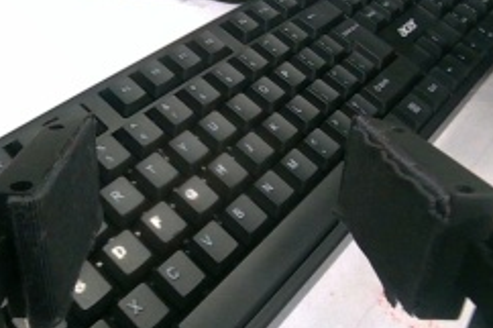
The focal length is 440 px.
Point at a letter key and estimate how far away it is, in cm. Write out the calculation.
Pixel: (168, 221)
Opposite edges: (148, 212), (175, 240)
Span in the image = √((175 - 148)² + (240 - 212)²) = 39 px
True span ≈ 1.5 cm
Depth = focal length × true span / span in the image = 440 × 1.5 / 39 = 16.9 cm
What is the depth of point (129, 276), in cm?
15.7
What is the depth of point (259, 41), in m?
0.24
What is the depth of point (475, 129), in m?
0.26
